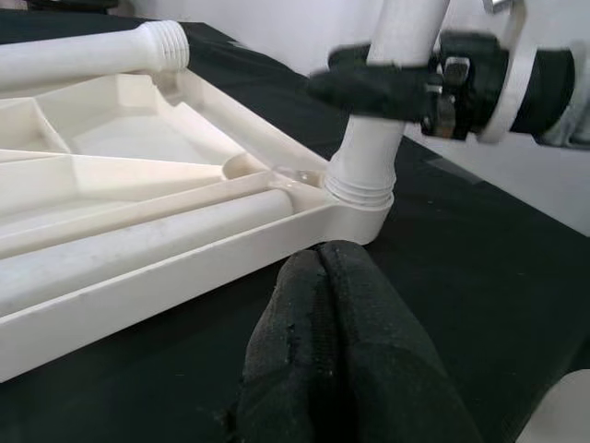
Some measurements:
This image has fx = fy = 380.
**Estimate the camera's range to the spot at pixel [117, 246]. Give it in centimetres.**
18.2

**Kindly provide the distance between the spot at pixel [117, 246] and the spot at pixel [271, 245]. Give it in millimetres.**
83

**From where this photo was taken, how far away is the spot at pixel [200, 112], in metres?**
0.396

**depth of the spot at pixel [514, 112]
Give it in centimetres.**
19.3

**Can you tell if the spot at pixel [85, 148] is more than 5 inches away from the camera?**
yes

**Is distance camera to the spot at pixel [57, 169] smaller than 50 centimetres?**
yes

